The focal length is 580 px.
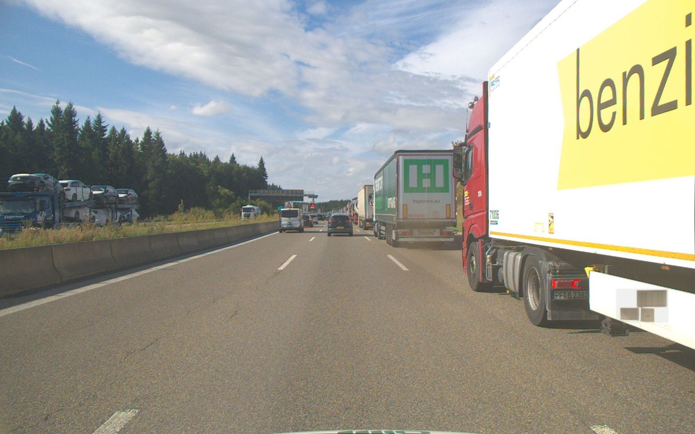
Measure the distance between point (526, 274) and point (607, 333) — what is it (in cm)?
217

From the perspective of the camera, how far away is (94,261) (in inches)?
616

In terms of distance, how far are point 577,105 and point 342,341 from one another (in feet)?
12.4

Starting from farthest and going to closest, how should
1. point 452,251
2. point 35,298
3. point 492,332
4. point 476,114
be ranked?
1. point 452,251
2. point 476,114
3. point 35,298
4. point 492,332

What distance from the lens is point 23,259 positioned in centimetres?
1220

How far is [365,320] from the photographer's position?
8525mm

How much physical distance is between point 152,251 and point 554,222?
16.3 m

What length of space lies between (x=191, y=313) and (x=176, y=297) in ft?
6.13

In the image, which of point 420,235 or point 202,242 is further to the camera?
point 202,242

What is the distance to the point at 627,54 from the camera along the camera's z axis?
218 inches

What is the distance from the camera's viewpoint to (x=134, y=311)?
30.7 feet

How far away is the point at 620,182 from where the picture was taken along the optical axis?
5.68 m

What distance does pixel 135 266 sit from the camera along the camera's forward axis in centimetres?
1797

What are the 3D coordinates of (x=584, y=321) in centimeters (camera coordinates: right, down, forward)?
(311, 138, 784)

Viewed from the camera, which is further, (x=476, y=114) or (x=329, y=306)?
(x=476, y=114)

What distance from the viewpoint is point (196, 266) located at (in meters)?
17.4

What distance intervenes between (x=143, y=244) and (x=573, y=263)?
1566 cm

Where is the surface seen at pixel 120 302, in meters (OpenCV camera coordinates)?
(-4.11, 1.50, 10.32)

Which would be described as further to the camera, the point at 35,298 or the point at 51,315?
the point at 35,298

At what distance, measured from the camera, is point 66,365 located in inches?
238

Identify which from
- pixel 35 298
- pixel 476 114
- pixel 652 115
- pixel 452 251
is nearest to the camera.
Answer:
pixel 652 115

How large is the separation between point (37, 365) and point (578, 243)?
601 cm

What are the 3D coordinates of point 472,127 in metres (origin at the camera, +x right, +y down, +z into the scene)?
(2.51, -1.71, 12.26)
